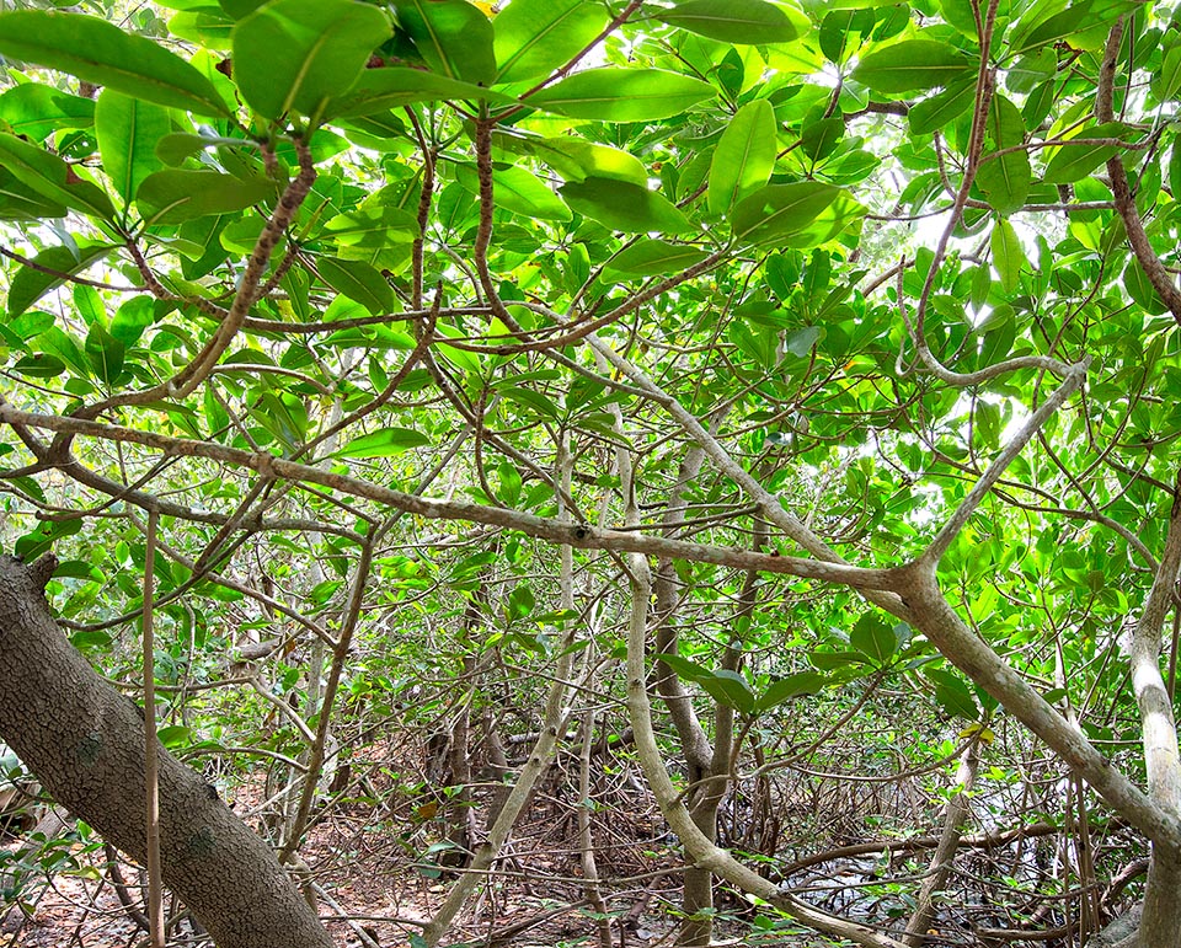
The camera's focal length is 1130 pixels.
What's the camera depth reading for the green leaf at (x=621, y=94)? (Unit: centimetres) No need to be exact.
71
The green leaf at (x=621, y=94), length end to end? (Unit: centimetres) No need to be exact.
12
